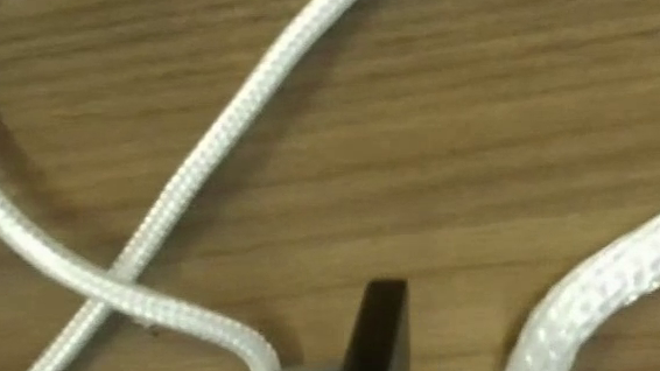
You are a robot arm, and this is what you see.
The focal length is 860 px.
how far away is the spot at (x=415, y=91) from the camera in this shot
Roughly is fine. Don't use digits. Nineteen centimetres.
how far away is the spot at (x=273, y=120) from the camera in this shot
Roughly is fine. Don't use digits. Nineteen centimetres.
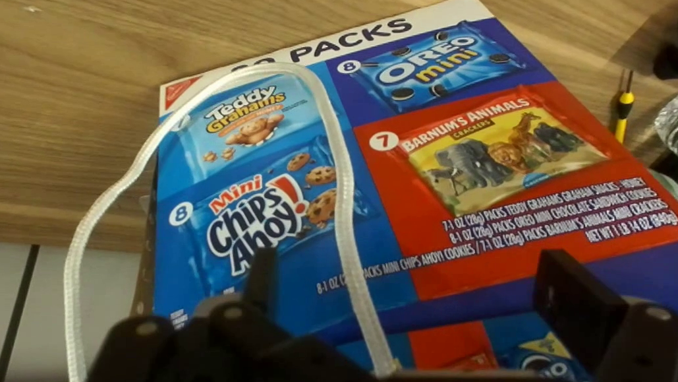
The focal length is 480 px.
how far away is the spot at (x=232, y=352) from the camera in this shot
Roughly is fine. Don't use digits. Ten centimetres.
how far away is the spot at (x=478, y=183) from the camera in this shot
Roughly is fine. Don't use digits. Twenty-three centimetres.
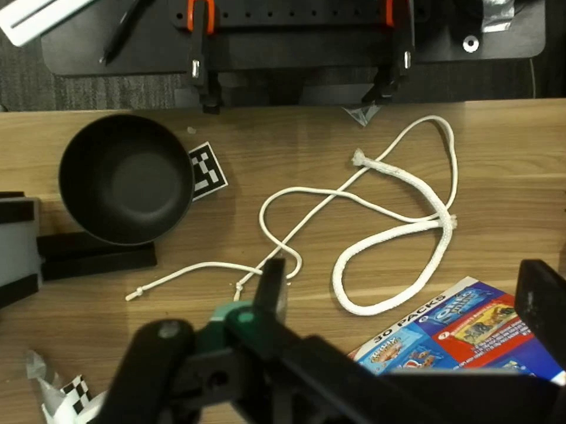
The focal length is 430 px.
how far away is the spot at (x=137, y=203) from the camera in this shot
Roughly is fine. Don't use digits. Sixty-five centimetres.
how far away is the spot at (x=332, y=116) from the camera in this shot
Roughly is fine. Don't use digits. Sixty-five centimetres.
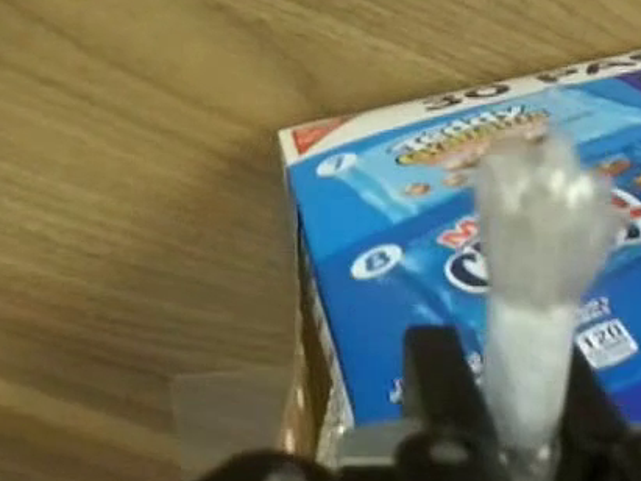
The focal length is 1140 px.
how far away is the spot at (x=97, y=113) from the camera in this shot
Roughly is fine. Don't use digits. Forty-six centimetres.
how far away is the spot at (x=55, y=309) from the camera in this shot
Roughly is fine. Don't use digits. Forty-nine centimetres.
